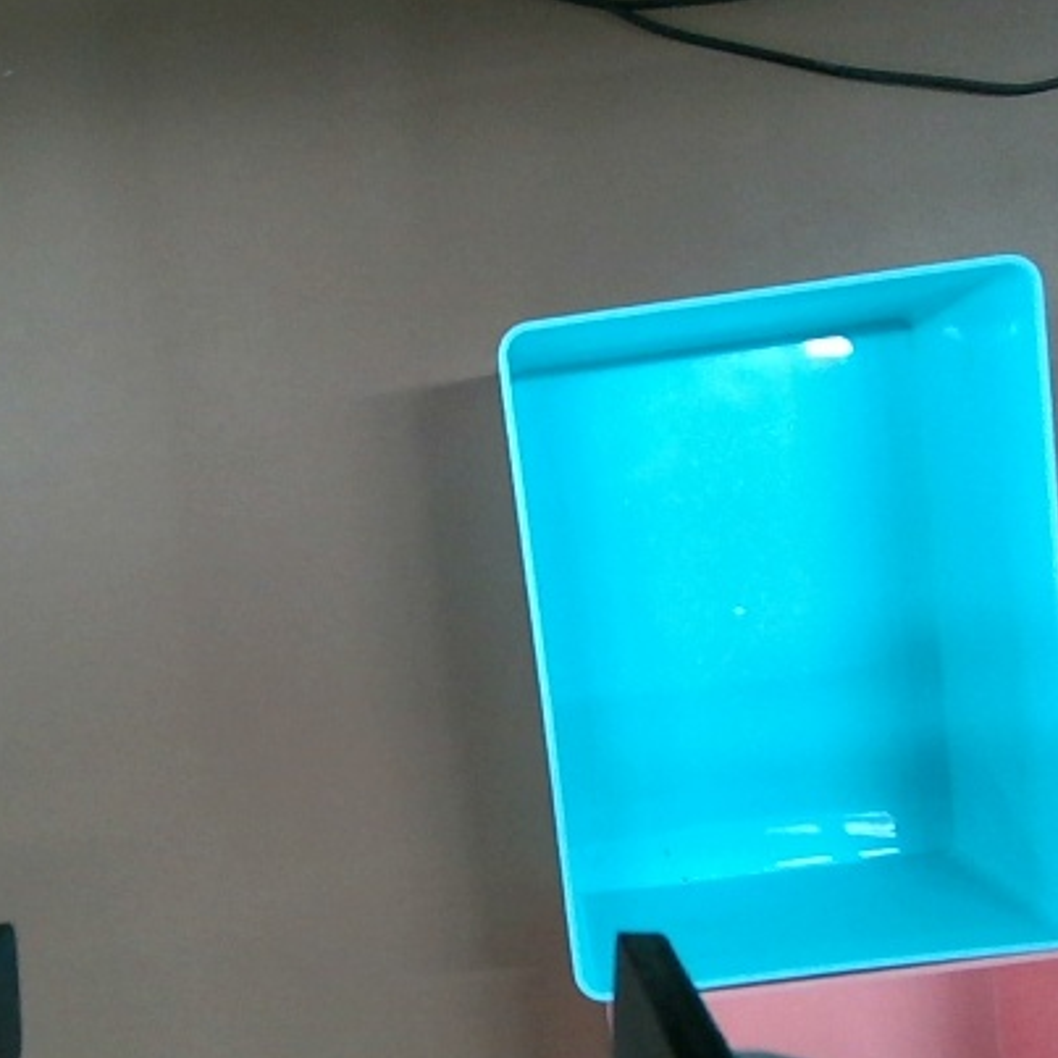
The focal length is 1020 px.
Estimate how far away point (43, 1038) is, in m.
0.597
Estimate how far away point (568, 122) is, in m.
0.539
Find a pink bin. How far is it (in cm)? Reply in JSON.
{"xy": [1025, 1038], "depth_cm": 55.8}
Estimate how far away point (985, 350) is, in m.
0.488
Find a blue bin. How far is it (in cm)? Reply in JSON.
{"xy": [786, 489], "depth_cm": 55.3}
